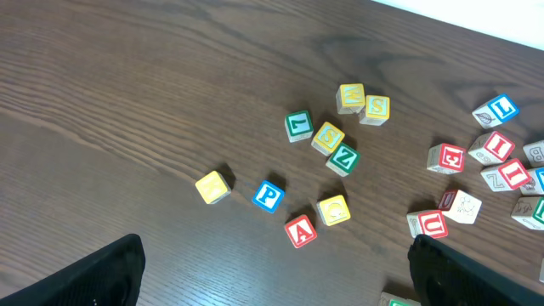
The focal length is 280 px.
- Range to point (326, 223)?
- Roughly 12.8 in.
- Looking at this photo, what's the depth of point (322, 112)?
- Roughly 15.2 in.
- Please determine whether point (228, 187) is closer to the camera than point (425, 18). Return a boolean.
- True
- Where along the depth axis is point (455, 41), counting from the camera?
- Roughly 15.9 in.
